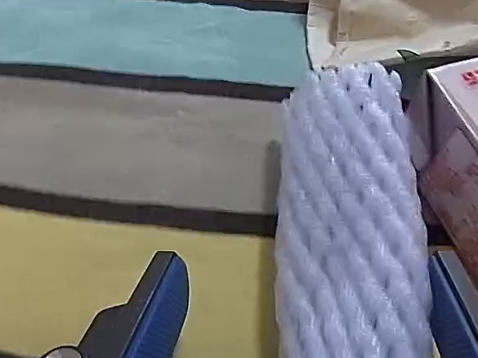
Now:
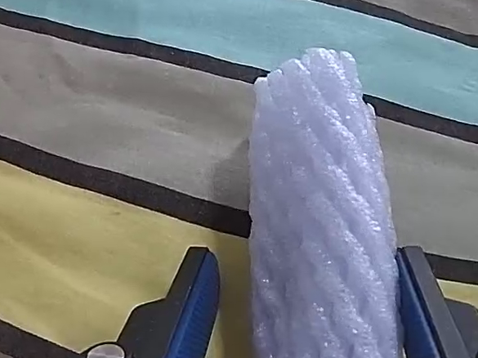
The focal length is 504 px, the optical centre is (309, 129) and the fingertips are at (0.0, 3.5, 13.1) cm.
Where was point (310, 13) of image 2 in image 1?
[39, 3]
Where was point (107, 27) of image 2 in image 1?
out of view
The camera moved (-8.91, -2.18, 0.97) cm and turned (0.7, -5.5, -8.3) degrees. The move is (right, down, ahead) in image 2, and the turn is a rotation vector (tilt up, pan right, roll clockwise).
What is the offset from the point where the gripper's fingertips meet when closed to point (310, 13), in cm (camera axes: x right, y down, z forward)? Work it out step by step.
Match in image 1: (39, 3)
Lens distortion: too large to triangulate
Estimated depth: about 18.9 cm
Right of the camera = (x - centre x) * depth / focal length = (310 - 309) * 18.9 / 504 = 0.0 cm
Down from the camera = (y - centre y) * depth / focal length = (13 - 129) * 18.9 / 504 = -4.3 cm
From the fingertips = (right, down, depth) - fingertips = (0.0, -4.3, 18.9) - (0.0, 3.5, 13.1) = (0.0, -7.8, 5.8) cm
Between the fingers? no
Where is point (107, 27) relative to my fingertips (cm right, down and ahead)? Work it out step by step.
Match in image 1: out of view, so can't triangulate
Estimated depth: about 16.7 cm
Right of the camera: about -7.2 cm
Down from the camera: about -3.7 cm
From the fingertips = (right, down, depth) - fingertips = (-7.2, -3.7, 16.7) - (0.0, 3.5, 13.1) = (-7.2, -7.2, 3.6) cm
Between the fingers? no
